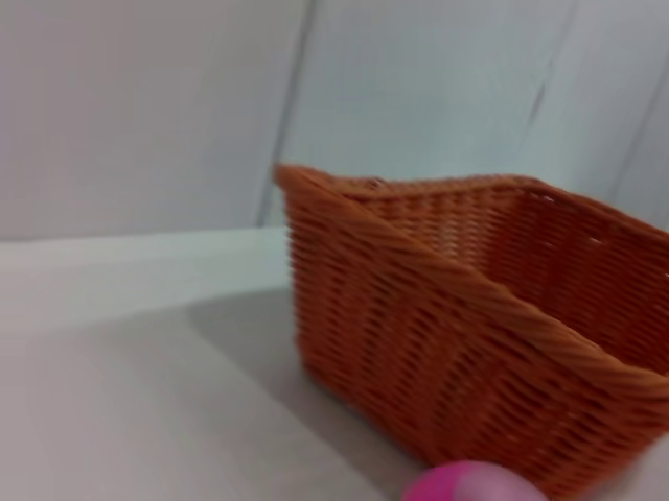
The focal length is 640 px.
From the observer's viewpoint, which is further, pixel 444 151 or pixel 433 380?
pixel 444 151

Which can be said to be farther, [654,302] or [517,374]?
[654,302]

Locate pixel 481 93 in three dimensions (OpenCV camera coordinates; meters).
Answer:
(0.162, -0.169, 0.674)

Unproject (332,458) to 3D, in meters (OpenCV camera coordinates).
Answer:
(0.003, 0.104, 0.323)

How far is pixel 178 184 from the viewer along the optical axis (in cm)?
50.1

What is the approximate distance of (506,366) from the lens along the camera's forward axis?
10.63 inches

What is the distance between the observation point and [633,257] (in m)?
0.482

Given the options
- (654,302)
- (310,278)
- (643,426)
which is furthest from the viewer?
(654,302)

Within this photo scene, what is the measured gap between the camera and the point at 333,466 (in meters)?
0.318

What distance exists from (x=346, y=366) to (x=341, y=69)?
29.1cm

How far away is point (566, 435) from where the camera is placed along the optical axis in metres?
0.260

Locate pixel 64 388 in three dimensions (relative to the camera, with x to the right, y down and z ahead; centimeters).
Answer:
(-13.0, 6.7, 31.7)

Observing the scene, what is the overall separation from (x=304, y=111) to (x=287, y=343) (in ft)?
0.701

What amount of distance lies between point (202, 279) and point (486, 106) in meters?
0.391

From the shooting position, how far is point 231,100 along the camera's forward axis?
1.619 ft

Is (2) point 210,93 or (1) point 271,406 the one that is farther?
(2) point 210,93

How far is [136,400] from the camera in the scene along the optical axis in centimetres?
32.2

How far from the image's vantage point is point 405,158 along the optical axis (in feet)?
2.117

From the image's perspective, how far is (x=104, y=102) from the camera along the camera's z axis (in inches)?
16.97

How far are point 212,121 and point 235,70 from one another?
42mm

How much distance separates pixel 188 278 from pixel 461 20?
1.161 feet

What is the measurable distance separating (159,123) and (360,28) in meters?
0.186

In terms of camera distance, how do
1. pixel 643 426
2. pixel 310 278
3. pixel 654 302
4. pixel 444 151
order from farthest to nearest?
pixel 444 151 > pixel 654 302 > pixel 310 278 > pixel 643 426
